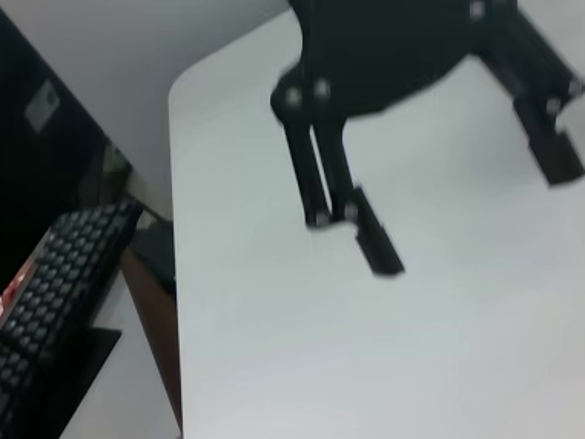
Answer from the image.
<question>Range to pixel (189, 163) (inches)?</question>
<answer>26.0</answer>
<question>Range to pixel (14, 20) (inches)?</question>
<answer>31.9</answer>
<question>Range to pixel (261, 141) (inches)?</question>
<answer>24.8</answer>
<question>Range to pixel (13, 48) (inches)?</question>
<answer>34.2</answer>
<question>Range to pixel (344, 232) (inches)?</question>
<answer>20.7</answer>
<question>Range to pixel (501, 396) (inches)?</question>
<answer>15.9</answer>
